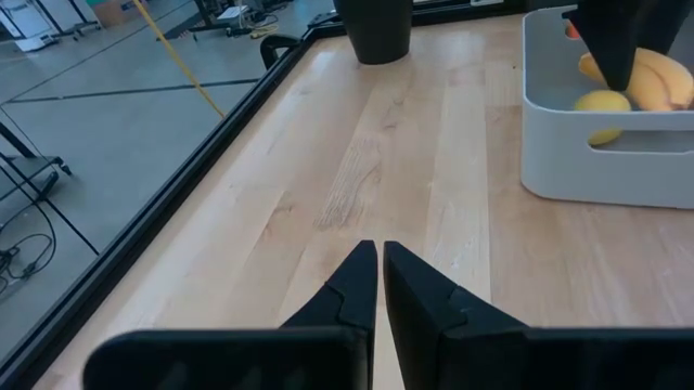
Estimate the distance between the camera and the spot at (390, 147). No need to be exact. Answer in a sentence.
The spot at (390, 147) appears at a camera distance of 14 inches.

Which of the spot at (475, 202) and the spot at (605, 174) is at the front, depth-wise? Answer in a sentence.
The spot at (475, 202) and the spot at (605, 174) differ in depth, and the closer of them is the spot at (605, 174).

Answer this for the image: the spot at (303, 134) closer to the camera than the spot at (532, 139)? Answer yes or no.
no

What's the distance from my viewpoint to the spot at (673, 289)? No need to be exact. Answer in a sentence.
Looking through the camera, the spot at (673, 289) is about 8 inches away.

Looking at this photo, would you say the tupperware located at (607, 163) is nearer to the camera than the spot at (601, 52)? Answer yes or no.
yes

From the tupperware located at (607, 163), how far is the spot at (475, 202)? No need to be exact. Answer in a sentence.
The vector from the tupperware located at (607, 163) to the spot at (475, 202) has a length of 4 inches.

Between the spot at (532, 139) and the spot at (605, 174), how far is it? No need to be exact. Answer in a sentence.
The segment joining the spot at (605, 174) and the spot at (532, 139) has a length of 2 inches.

